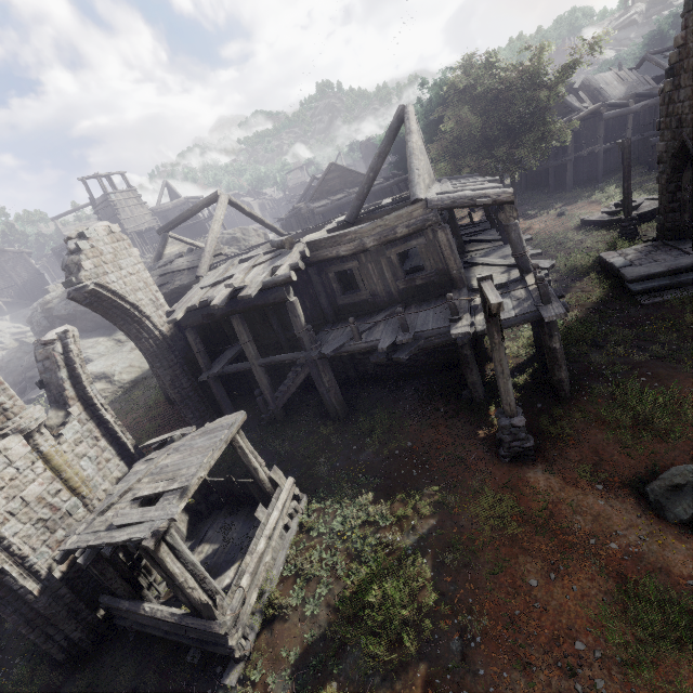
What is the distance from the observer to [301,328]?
11.3m

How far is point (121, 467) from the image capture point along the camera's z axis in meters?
9.89

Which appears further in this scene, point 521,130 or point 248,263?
point 521,130

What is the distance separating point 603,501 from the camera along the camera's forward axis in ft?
23.0

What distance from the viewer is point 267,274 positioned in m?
11.2

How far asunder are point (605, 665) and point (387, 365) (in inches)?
380

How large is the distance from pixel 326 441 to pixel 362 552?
425 centimetres

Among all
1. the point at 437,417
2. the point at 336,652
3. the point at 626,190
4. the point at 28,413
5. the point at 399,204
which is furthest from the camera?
the point at 626,190

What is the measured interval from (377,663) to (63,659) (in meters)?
7.01

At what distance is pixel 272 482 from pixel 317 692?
404 cm

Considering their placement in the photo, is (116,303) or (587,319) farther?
(587,319)

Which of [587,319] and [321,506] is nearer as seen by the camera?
[321,506]

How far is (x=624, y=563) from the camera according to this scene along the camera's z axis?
6.15 metres

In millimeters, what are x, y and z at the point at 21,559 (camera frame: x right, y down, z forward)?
(-6493, 4246, 6914)

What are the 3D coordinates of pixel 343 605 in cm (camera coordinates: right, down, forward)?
(-5, 519, 694)

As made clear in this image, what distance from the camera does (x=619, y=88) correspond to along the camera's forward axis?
30.5 meters

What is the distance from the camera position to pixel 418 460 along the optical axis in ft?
31.8

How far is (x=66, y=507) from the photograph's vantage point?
8086 mm

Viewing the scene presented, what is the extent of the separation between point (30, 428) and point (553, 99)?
90.8ft

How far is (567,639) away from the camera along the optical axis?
550 centimetres

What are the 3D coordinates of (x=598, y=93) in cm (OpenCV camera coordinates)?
(2222, -2231, 3058)

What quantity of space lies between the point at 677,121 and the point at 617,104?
21.9 metres

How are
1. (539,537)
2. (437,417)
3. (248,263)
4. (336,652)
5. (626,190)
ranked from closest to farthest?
(336,652) < (539,537) < (437,417) < (248,263) < (626,190)
